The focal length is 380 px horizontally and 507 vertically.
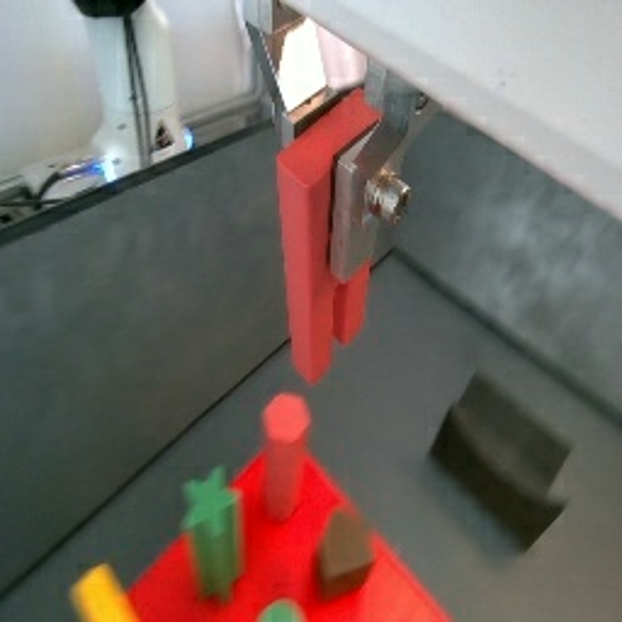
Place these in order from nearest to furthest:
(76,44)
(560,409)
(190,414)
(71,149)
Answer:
1. (190,414)
2. (560,409)
3. (76,44)
4. (71,149)

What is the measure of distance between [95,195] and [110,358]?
0.137 meters

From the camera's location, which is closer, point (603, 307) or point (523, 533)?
point (523, 533)

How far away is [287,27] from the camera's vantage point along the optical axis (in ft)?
0.363

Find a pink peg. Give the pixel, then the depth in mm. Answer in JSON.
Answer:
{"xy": [287, 457], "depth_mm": 284}

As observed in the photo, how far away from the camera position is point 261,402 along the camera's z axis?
47.2 cm

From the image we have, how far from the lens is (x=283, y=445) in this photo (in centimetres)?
27.5

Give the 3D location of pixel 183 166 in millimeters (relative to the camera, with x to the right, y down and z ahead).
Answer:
(-142, -130, 447)

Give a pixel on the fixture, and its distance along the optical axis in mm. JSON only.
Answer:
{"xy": [504, 450], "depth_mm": 454}

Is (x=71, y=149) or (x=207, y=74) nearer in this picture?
(x=71, y=149)

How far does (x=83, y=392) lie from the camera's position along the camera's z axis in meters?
0.374

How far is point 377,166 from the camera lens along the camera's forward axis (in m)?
0.111

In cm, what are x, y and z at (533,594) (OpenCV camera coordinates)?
(22.7, 20.8, 37.2)

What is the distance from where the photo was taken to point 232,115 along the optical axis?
40.57 inches

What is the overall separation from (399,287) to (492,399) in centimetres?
20.1

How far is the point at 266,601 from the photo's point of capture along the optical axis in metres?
0.304

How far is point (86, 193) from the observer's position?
1.376ft

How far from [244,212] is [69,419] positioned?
263mm

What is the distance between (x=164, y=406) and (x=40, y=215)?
7.73 inches
